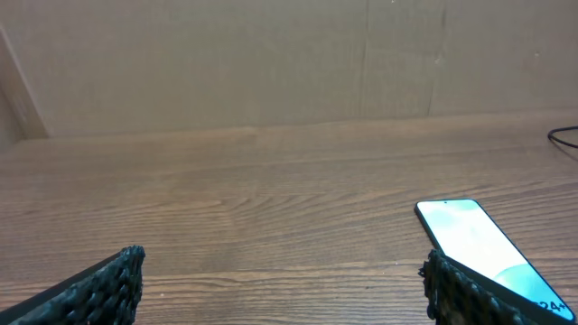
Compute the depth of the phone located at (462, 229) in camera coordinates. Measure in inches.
about 12.7 inches
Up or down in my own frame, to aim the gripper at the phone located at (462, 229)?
down
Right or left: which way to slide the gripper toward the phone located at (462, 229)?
right
